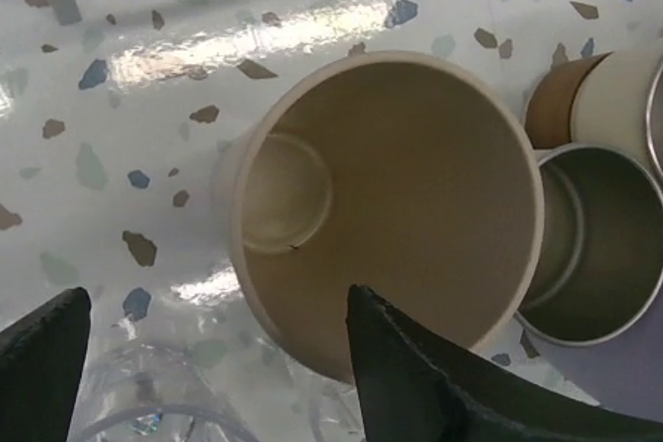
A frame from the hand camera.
is the robot's hand on the left or right of the beige cup at (388, 177) in this shot?
left
Can you tell me if the beige cup at (388, 177) is right or left of the small cup at (607, 237) in this shot?
left
